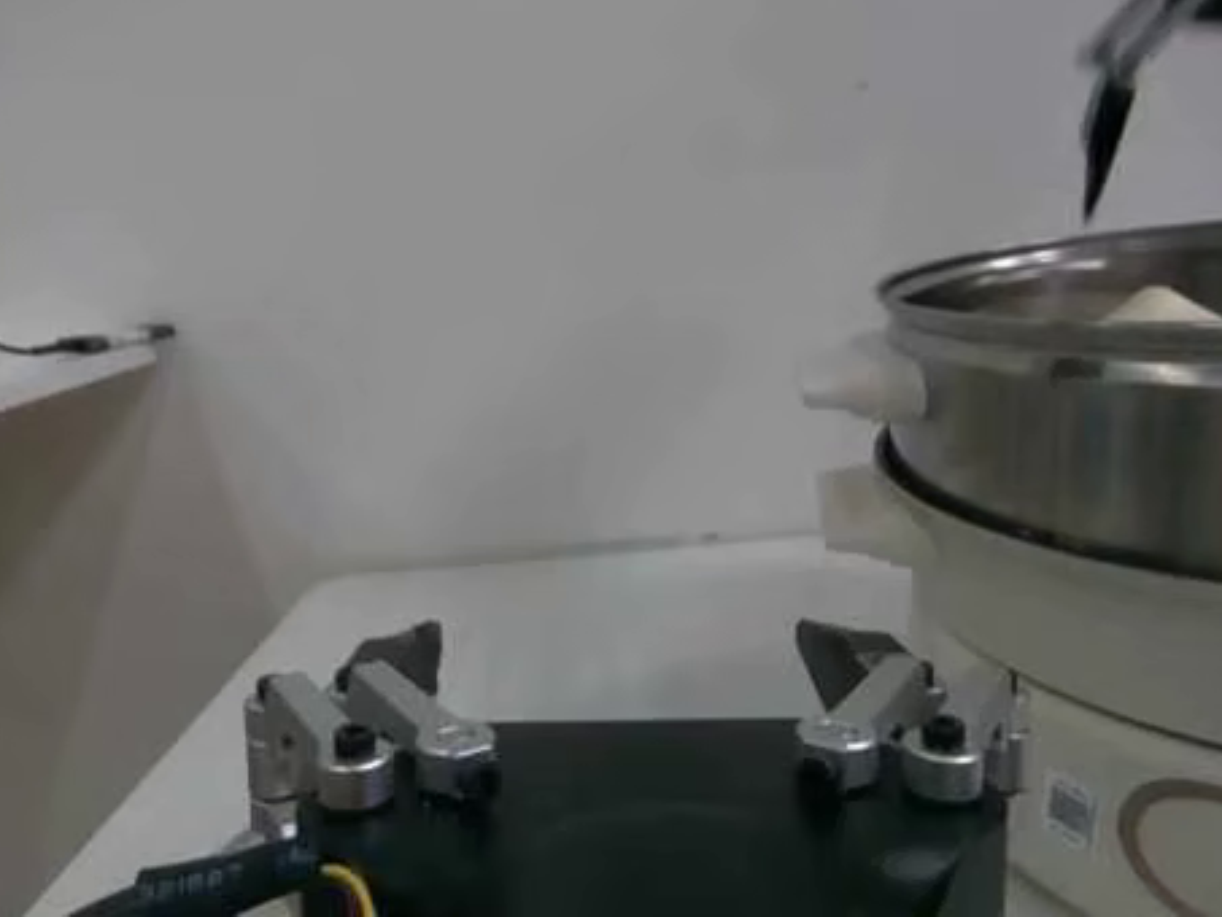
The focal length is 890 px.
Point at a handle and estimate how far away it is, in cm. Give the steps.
Pixel: (864, 381)
Edge pixels: (799, 377), (923, 377)
Size in the image = 923 − 799 = 124 px
True size ≈ 4.6 cm
Depth = focal length × true size / size in the image = 890 × 4.6 / 124 = 33.0 cm
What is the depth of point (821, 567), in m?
0.628
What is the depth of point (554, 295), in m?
0.671
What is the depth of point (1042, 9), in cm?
58.6
